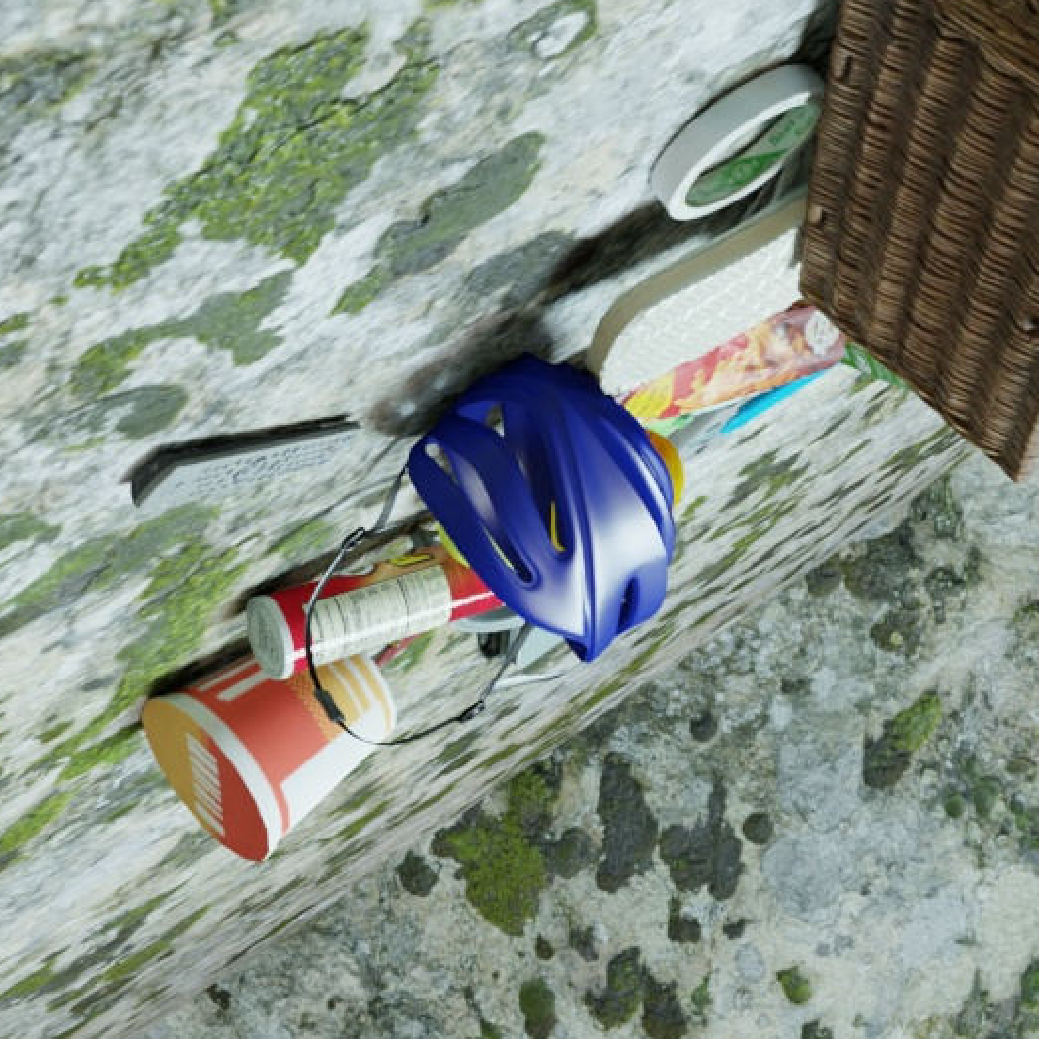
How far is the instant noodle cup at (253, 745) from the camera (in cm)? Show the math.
Edge pixels: (202, 827), (373, 660)
Actual size parallel to the image plane ≈ 15.6 cm
Apparent size = √((373 - 202)² + (827 - 660)²) = 239 px
Focal length ≈ 1810 px
Depth = focal length · actual size / apparent size = 1810 · 15.6 / 239 = 118.1 cm
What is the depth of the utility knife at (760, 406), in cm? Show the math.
Edge pixels: (684, 442), (826, 371)
Actual size parallel to the image plane ≈ 11.8 cm
Apparent size = √((826 - 684)² + (442 - 371)²) = 159 px
Depth = focal length · actual size / apparent size = 1810 · 11.8 / 159 = 134.3 cm
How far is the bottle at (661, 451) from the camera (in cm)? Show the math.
Edge pixels: (553, 533), (670, 439)
Actual size parallel to the image plane ≈ 9.7 cm
Apparent size = √((670 - 553)² + (533 - 439)²) = 150 px
Depth = focal length · actual size / apparent size = 1810 · 9.7 / 150 = 117.0 cm
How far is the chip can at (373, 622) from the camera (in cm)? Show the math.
Edge pixels: (249, 643), (479, 578)
Actual size parallel to the image plane ≈ 14.9 cm
Apparent size = √((479 - 249)² + (643 - 578)²) = 239 px
Depth = focal length · actual size / apparent size = 1810 · 14.9 / 239 = 112.8 cm
